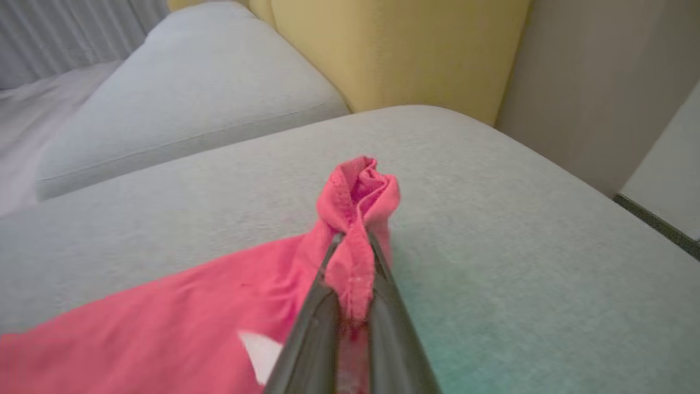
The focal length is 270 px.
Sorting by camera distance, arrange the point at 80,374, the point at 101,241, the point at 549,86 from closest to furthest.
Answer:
the point at 80,374 < the point at 101,241 < the point at 549,86

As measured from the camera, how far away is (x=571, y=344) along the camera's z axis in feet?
0.445

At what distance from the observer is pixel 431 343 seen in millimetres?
139

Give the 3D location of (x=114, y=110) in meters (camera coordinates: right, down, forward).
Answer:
(-0.428, -0.197, 0.473)

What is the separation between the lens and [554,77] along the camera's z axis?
1.516 feet

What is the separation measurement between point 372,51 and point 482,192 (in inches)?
13.17

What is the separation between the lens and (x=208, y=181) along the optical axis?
256mm

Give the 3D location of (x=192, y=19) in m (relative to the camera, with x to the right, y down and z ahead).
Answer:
(-0.783, -0.989, 1.294)

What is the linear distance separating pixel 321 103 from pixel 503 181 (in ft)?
1.190

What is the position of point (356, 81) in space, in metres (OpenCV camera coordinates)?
(0.011, -0.254, 0.496)

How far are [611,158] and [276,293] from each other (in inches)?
26.26

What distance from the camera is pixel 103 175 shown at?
404mm

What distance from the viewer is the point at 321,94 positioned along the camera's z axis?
1.644 ft

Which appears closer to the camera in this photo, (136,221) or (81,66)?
(136,221)

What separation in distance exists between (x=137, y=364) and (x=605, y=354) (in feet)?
0.751

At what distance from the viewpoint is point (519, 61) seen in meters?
0.504

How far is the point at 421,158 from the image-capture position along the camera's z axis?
0.263 m

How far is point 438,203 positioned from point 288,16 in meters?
0.984

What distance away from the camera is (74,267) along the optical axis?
7.30 inches

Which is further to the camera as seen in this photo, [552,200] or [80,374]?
[552,200]

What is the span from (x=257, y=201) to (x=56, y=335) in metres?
0.142

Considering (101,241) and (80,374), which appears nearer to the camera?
(80,374)

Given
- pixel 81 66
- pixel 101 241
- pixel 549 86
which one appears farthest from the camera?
pixel 81 66
